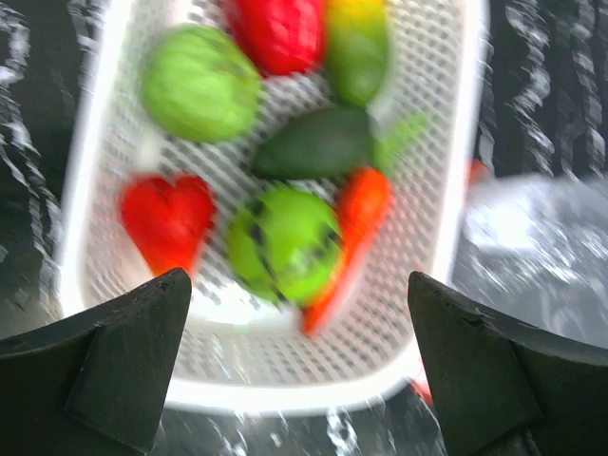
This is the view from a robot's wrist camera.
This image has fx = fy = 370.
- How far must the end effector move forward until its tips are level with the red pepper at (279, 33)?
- ~18.0 cm
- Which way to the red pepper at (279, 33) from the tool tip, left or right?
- left
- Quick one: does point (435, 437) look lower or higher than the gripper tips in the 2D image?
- lower
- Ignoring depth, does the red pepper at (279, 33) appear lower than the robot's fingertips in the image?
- no
